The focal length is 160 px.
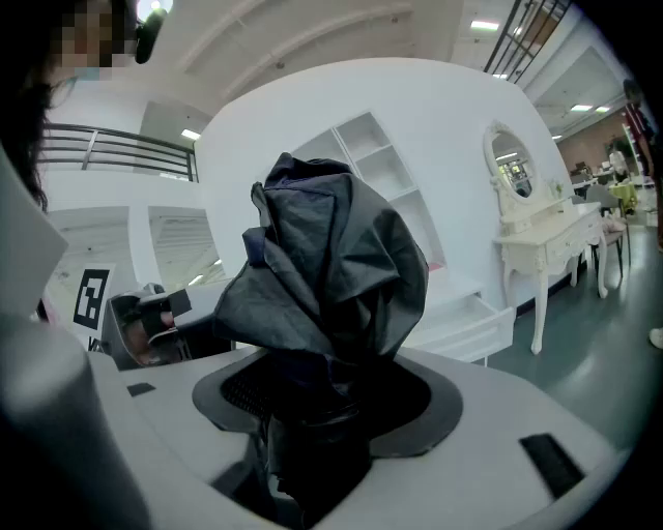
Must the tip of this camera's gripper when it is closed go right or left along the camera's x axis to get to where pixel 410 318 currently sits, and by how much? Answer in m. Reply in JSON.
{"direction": "right", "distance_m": 0.047}

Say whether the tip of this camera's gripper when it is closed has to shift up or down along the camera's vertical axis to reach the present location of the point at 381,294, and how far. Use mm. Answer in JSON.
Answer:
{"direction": "up", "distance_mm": 38}

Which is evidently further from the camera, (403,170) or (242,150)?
(242,150)

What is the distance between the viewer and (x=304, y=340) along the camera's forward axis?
0.218ft

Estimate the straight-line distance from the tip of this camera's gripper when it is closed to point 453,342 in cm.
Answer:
51.1

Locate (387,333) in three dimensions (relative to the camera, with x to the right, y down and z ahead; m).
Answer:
(0.027, 0.033, 0.068)

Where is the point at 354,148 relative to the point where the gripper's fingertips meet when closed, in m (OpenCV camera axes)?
(0.192, -0.967, 0.961)

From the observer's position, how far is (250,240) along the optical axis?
0.08 m

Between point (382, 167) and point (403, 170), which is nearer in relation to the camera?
point (403, 170)

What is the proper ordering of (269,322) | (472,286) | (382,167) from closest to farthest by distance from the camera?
(269,322) → (472,286) → (382,167)

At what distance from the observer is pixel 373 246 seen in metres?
0.07

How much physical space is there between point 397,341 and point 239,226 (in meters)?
1.78

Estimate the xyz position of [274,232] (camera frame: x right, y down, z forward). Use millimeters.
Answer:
(-30, -16, 78)

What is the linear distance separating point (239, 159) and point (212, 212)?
2.360ft

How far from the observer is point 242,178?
136.5cm

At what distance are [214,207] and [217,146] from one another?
0.81m

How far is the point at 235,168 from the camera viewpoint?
54.08 inches

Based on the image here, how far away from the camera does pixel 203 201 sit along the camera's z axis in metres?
1.62

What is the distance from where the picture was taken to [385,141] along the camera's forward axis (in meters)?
0.84

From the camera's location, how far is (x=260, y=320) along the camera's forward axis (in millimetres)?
68

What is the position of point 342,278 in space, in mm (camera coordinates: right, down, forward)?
(5, 7, 72)

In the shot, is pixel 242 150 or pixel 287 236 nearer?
pixel 287 236

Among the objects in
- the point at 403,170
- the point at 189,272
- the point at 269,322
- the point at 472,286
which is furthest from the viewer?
the point at 189,272

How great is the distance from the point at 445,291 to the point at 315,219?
0.74m

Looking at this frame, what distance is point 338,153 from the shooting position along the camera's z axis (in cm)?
109.7

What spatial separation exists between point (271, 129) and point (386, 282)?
1.79 meters
